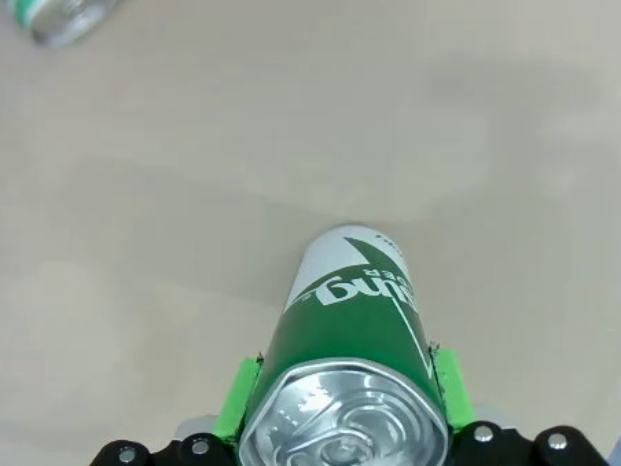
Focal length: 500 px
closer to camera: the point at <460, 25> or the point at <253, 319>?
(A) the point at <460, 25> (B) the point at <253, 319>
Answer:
(A)
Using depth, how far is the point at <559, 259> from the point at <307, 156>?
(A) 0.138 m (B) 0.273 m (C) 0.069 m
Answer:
(A)
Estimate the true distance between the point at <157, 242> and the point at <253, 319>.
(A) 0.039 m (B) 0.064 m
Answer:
(B)
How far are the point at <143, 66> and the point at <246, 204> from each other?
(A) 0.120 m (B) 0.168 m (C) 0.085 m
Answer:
(C)
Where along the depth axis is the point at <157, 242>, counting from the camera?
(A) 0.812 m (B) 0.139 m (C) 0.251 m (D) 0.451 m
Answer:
(C)
